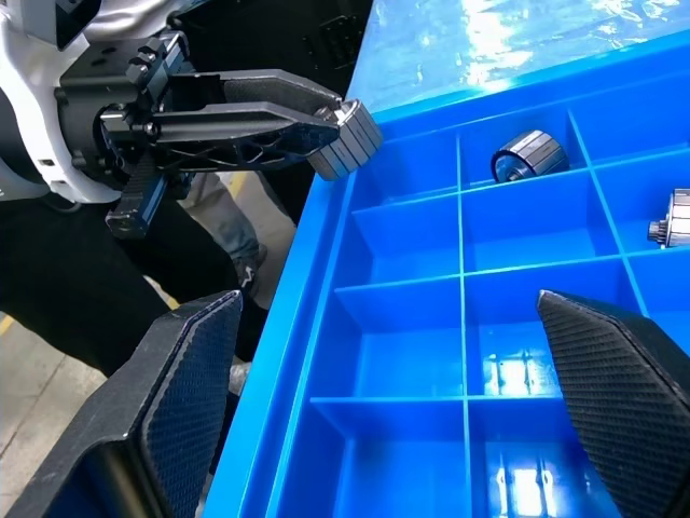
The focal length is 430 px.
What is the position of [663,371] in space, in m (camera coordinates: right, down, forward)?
(0.049, 0.017, 0.065)

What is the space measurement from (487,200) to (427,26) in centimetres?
35.6

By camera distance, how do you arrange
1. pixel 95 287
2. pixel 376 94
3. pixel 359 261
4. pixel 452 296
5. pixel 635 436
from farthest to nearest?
pixel 95 287 > pixel 376 94 > pixel 359 261 > pixel 452 296 > pixel 635 436

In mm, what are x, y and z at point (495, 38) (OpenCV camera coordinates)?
(139, -201, 382)

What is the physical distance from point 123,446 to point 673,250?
0.166 meters

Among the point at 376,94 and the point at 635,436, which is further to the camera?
the point at 376,94

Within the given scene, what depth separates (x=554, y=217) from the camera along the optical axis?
0.633 feet

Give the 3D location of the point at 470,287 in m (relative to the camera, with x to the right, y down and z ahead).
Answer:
(0.051, 0.011, 0.169)

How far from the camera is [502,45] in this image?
36.7cm

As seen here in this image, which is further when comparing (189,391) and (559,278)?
(559,278)

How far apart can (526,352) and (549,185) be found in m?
0.072

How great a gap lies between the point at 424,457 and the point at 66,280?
56.6cm

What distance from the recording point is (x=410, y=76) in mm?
397

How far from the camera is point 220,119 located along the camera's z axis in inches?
6.18

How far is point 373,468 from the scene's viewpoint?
164mm

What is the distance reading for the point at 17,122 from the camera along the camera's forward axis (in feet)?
0.508

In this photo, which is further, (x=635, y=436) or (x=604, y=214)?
(x=604, y=214)

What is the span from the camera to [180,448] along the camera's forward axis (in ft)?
0.222

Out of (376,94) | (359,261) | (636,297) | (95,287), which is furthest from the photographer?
(95,287)

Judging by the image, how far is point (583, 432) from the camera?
8.5 cm

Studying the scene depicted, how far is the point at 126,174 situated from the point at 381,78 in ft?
1.023

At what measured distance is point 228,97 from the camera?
18.7 cm
